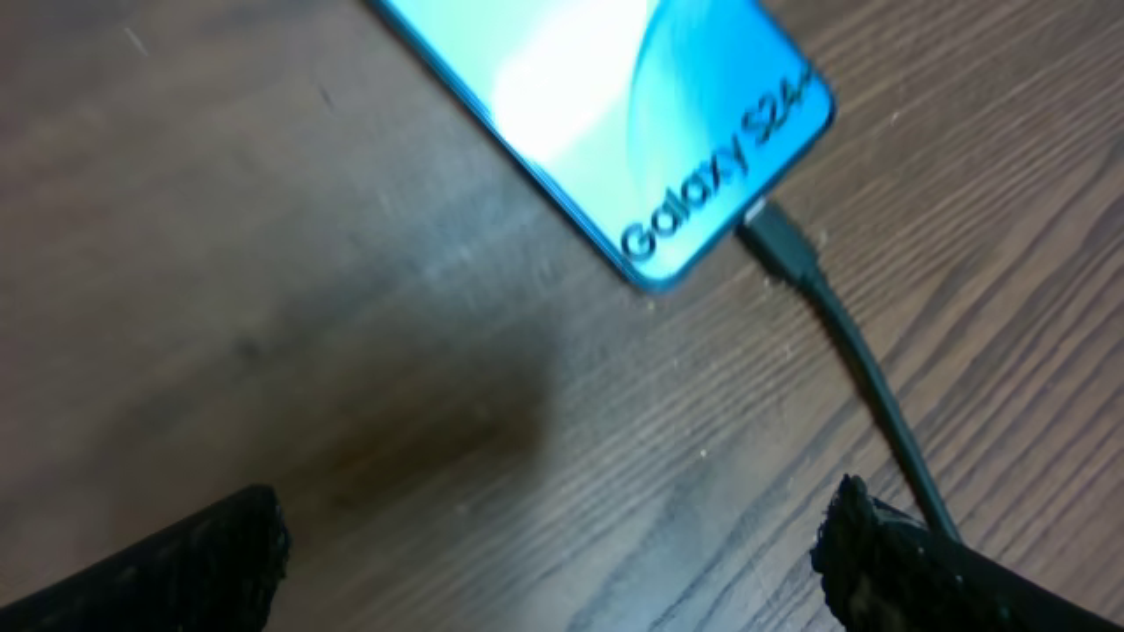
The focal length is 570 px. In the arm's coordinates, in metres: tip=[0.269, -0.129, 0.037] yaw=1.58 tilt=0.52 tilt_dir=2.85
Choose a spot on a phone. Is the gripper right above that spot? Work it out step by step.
Phone: pixel (654, 99)
Spot straight below the gripper: (526, 461)
Error right in the picture ≈ 0.029 m
Error up in the picture ≈ 0.090 m
Picture right, in the arm's axes = (cos(yaw), sin(yaw)) = (cos(1.58), sin(1.58)) = (-0.009, 1.000)
Picture up, in the arm's axes = (-sin(yaw), cos(yaw)) = (-1.000, -0.009)
Move = error right × picture right + error up × picture up = 0.029 × (-0.009, 1.000) + 0.090 × (-1.000, -0.009) = (-0.090, 0.028) m
Target = tip + move = (0.269, -0.129) + (-0.090, 0.028) = (0.179, -0.101) m
Distance to move = √((-0.090)² + 0.028²) = 0.094 m
Lined up (within 0.02 m)? 0.094 ≥ 0.02, so no
